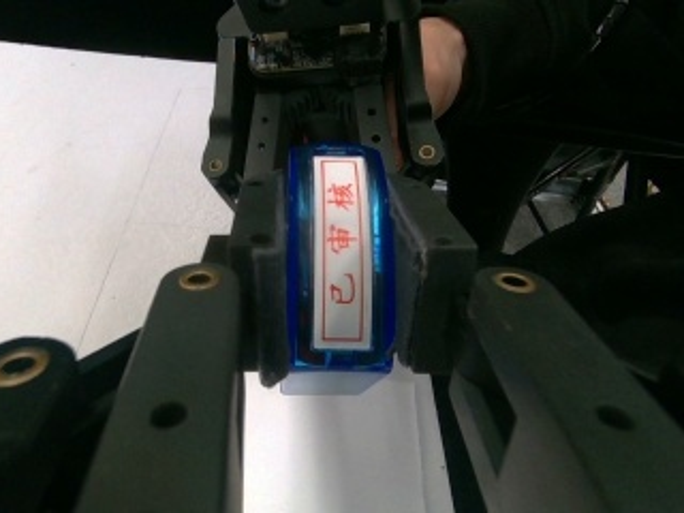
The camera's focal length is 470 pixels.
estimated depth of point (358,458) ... 23 cm.
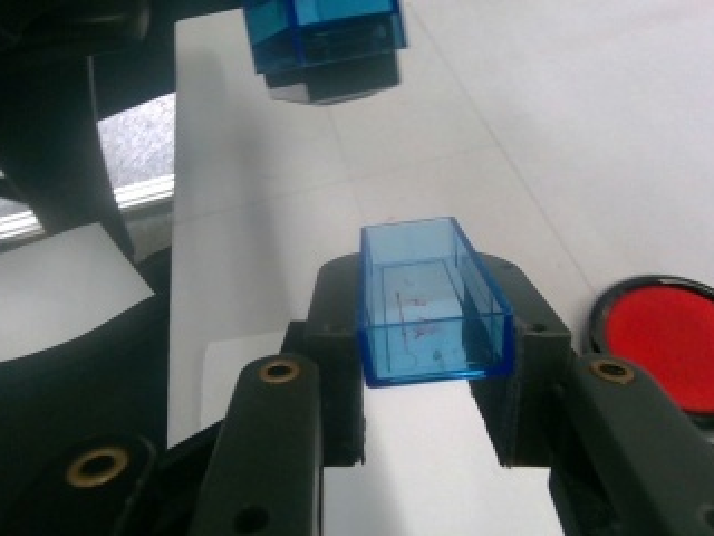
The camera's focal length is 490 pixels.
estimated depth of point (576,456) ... 7 cm.
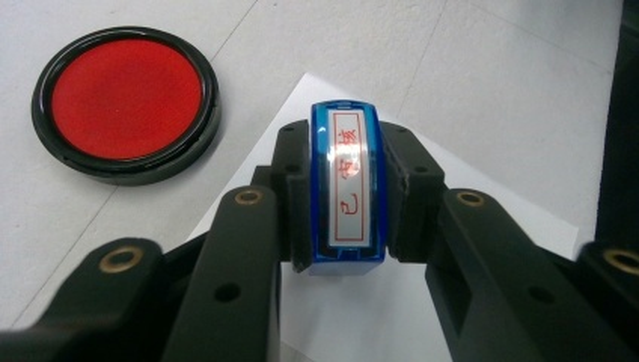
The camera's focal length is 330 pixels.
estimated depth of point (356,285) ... 13 cm.
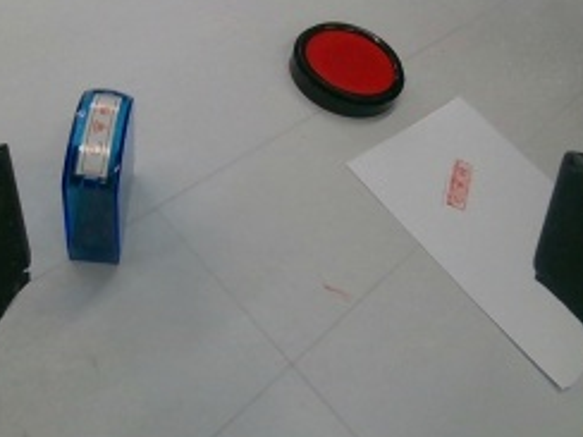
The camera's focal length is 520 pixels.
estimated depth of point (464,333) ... 25 cm.
